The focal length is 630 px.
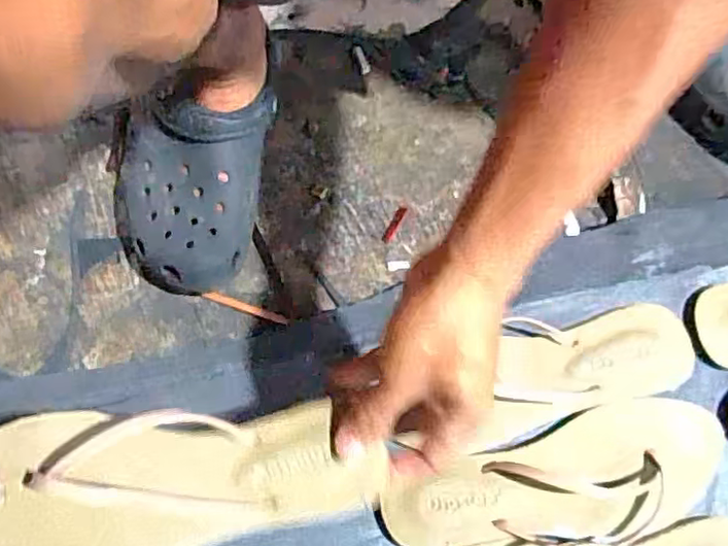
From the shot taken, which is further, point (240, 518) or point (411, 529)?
point (411, 529)

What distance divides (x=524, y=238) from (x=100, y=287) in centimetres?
33.8

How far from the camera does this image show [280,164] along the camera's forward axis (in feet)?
1.832

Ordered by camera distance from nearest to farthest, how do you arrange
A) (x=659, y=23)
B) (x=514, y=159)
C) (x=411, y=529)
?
(x=659, y=23) → (x=514, y=159) → (x=411, y=529)

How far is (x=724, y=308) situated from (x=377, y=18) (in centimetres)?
38.3

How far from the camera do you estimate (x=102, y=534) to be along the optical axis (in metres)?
0.311

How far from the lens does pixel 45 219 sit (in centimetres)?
50.5

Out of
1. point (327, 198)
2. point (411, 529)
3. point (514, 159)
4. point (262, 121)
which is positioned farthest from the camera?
point (327, 198)

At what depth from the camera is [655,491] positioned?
1.563 feet

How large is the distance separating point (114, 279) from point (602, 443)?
396mm

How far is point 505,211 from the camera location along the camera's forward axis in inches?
12.53

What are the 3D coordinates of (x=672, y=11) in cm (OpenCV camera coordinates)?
(11.2, -9.5, 27.8)

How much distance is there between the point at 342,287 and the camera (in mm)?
528

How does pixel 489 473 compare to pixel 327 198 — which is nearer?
pixel 489 473

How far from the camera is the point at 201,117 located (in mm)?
468

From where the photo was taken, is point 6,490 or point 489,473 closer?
point 6,490

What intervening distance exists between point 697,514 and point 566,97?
1.122 ft

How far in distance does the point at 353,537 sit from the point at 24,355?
0.294 m

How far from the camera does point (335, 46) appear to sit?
24.13 inches

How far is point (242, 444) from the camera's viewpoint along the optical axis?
1.182ft

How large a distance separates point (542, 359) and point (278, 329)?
200 mm

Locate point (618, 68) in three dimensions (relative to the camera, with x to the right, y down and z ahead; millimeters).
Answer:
(99, -80, 291)

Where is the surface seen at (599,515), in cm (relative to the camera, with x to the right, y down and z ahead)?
(16.5, 17.4, 46.5)
